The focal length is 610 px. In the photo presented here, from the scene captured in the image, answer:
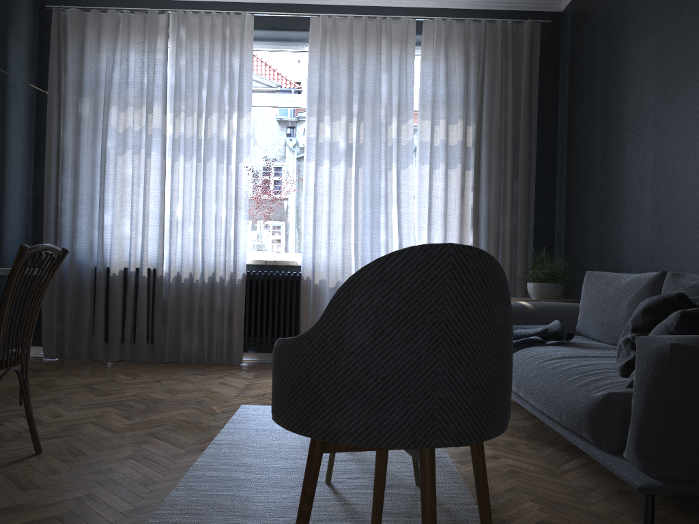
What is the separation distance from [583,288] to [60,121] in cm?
406

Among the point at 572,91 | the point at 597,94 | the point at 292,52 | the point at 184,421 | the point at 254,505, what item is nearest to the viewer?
the point at 254,505

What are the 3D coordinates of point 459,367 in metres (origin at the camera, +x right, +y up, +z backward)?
(0.24, -0.21, -1.35)

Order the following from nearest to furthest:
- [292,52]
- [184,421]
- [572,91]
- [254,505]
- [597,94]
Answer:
1. [254,505]
2. [184,421]
3. [597,94]
4. [572,91]
5. [292,52]

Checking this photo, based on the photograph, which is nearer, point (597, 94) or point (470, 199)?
point (597, 94)

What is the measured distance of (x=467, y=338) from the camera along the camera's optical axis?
1.35 m

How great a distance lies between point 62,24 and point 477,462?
480cm

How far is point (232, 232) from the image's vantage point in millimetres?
4788

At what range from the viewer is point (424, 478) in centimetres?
138

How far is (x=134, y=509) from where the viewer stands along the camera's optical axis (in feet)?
6.07

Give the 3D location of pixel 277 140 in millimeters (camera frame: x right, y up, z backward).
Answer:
(-615, 1124, -5172)

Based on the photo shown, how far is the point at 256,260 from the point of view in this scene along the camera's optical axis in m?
4.90

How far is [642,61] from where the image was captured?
3571 mm

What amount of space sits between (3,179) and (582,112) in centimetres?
434

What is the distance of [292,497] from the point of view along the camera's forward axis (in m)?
1.98

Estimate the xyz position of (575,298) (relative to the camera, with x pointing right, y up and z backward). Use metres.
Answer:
(1.68, -0.20, -4.50)

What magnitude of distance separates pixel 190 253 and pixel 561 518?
3.59 m

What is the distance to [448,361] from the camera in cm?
134

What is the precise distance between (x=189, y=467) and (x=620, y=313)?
2068 millimetres

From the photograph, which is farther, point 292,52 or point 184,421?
point 292,52

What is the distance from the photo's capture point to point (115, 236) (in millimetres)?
4757

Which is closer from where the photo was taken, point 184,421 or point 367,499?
point 367,499

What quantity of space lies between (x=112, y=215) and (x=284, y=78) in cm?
183
